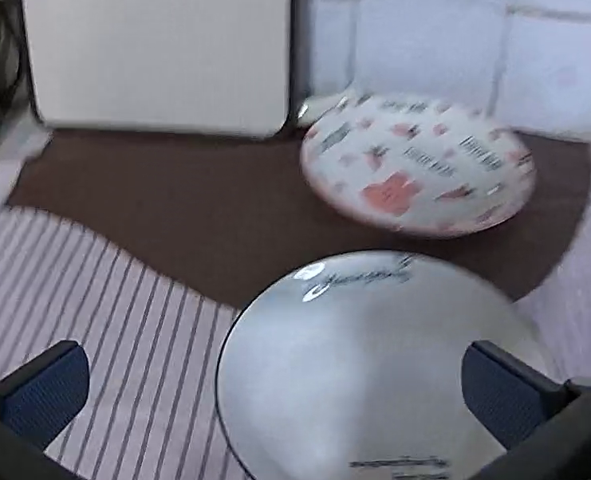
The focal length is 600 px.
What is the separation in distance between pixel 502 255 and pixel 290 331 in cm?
18.4

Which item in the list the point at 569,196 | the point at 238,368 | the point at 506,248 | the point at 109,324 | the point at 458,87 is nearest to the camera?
the point at 238,368

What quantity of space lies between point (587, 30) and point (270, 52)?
1.008 ft

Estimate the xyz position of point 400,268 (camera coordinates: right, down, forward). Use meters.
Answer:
(0.074, 0.020, 0.418)

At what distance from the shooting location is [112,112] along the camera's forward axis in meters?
0.56

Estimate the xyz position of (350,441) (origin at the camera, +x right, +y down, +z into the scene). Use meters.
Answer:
(0.034, 0.122, 0.351)

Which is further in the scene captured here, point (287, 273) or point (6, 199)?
point (6, 199)

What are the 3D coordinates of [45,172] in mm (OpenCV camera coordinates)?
(-234, -62, 530)

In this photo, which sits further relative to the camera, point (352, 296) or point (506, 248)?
point (506, 248)

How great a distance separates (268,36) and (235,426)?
0.33 m

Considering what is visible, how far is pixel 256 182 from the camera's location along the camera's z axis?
0.52 metres

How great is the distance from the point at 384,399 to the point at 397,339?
1.82 inches

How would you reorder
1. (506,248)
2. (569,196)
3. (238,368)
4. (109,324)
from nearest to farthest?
1. (238,368)
2. (109,324)
3. (506,248)
4. (569,196)

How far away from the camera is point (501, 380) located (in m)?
0.12

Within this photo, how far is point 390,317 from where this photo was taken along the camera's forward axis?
40.6 cm

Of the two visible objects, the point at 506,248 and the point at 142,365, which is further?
the point at 506,248

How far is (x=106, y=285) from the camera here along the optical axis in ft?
1.44

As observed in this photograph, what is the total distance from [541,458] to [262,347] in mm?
322

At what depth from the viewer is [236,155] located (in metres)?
0.55

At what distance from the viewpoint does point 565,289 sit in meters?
0.43

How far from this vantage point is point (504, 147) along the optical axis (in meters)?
0.52

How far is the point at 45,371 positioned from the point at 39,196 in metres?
0.43

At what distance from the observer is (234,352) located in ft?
1.24
